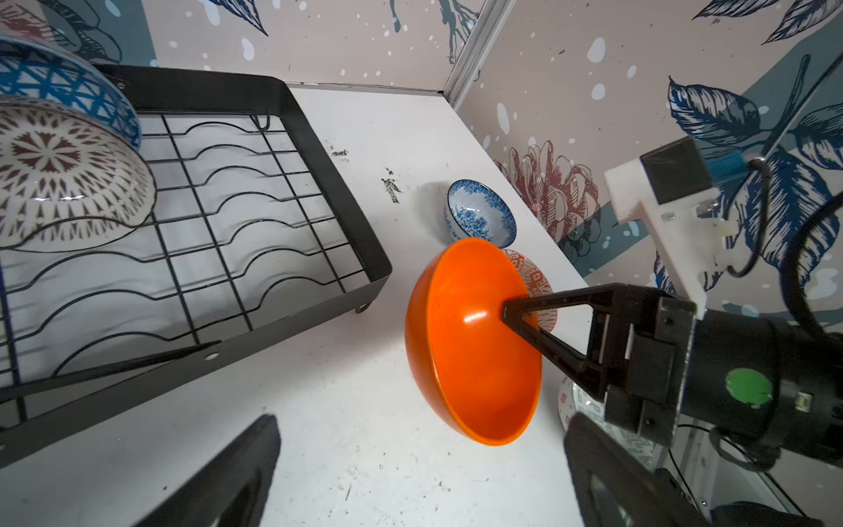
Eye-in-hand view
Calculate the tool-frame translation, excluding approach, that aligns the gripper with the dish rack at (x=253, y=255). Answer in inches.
6.3 in left, 1.6 in down
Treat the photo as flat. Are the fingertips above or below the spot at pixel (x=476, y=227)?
Below
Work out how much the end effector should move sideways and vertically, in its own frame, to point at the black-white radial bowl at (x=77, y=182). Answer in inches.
11.3 in left, 1.1 in up
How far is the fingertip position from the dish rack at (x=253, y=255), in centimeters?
26.2 cm
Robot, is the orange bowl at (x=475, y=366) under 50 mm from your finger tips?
Nope
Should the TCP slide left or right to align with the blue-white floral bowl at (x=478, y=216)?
Right
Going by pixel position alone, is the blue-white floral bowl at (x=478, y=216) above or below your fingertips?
Above
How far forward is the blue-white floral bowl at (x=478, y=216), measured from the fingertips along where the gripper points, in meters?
0.397 m
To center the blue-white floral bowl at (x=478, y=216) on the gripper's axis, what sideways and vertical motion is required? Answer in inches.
4.0 in right, 2.9 in down
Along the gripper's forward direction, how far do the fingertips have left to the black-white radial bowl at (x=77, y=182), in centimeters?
19.2 cm
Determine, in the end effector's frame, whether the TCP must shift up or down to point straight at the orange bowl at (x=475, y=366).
Down
